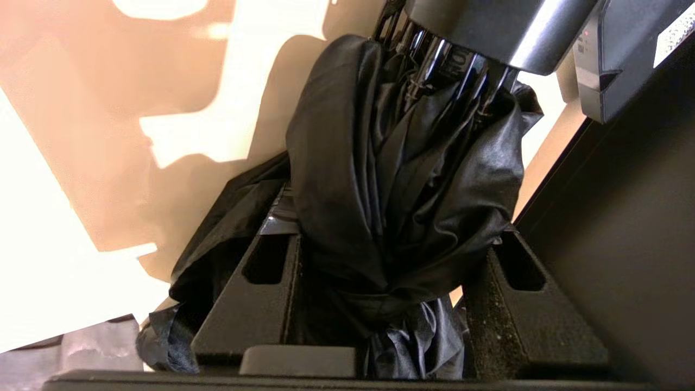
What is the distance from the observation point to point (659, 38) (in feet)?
0.502

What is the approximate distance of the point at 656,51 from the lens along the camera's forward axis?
158 mm

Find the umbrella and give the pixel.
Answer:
(347,163)

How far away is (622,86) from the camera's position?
0.548ft
